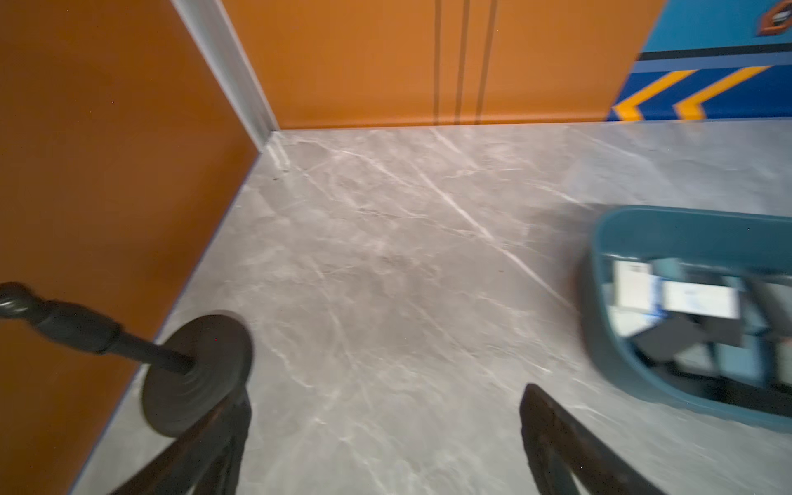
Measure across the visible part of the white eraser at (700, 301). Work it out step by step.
True span ≈ 2.5 cm
Opposite edges: (699, 314), (702, 284)
Span in pixels = sqrt((702 - 699)^2 + (314 - 284)^2) = 30 px
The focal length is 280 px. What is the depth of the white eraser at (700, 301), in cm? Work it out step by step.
Distance from the camera = focal length * true span / span in pixels = 280 * 2.5 / 30 = 23.3 cm
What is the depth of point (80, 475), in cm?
26.8
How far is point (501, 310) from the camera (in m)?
0.295
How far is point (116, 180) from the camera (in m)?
0.320
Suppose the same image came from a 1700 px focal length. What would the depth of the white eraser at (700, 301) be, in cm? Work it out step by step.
Distance from the camera = focal length * true span / span in pixels = 1700 * 2.5 / 30 = 141.7 cm
